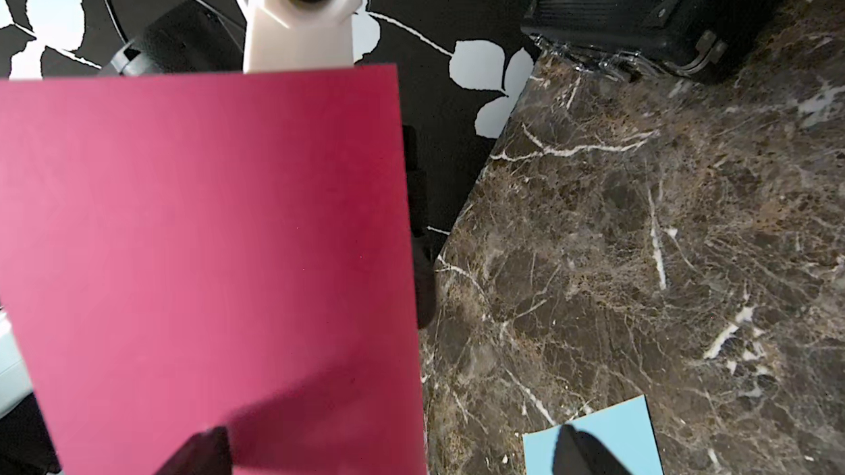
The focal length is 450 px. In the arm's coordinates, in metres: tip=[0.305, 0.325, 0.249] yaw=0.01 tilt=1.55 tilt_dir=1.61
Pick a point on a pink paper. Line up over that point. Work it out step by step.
Pink paper: at (190, 210)
Spot straight below the gripper: (387, 448)
Error right in the image ≈ 0.023 m, after correcting for the viewing angle (in raw pixels, the point is left of the landing spot)
Error up in the image ≈ 0.011 m
Image right, in the arm's axes = (cos(yaw), sin(yaw)) = (cos(0.01), sin(0.01)) = (1.000, 0.010)
Image up, in the arm's axes = (-sin(yaw), cos(yaw)) = (-0.010, 1.000)
Move = error right · image right + error up · image up = 0.023 · (1.000, 0.010) + 0.011 · (-0.010, 1.000) = (0.023, 0.011) m
Target = tip + move = (0.305, 0.325) + (0.023, 0.011) = (0.328, 0.336) m
Distance to move = √(0.023² + 0.011²) = 0.025 m
Lined up already (within 0.02 m)? 0.025 ≥ 0.02, so no
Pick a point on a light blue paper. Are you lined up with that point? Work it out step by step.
Light blue paper: at (622, 424)
Spot straight below the gripper: (387, 448)
Error right in the image ≈ -0.084 m, after correcting for the viewing angle (in raw pixels, the point is right of the landing spot)
Error up in the image ≈ 0.145 m
Image right, in the arm's axes = (cos(yaw), sin(yaw)) = (cos(0.01), sin(0.01)) = (1.000, 0.010)
Image up, in the arm's axes = (-sin(yaw), cos(yaw)) = (-0.010, 1.000)
Move = error right · image right + error up · image up = -0.084 · (1.000, 0.010) + 0.145 · (-0.010, 1.000) = (-0.085, 0.144) m
Target = tip + move = (0.305, 0.325) + (-0.085, 0.144) = (0.220, 0.469) m
Distance to move = √((-0.085)² + 0.144²) = 0.167 m
Lined up (within 0.02 m)? 0.167 ≥ 0.02, so no
